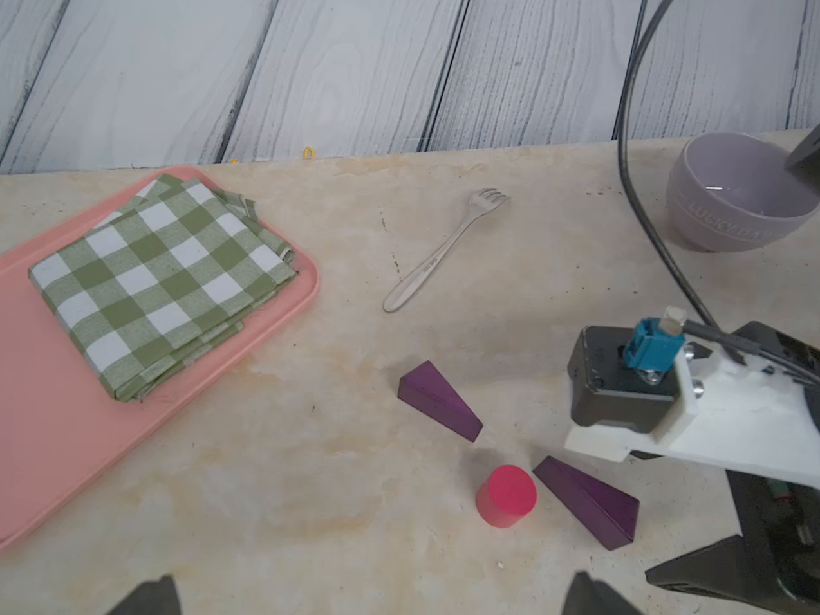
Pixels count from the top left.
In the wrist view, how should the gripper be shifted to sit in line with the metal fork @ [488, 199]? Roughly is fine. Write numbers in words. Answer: Right by five inches / up by one inch
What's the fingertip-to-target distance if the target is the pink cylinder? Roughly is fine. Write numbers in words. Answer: Eight inches
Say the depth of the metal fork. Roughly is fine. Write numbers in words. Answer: Seventeen inches
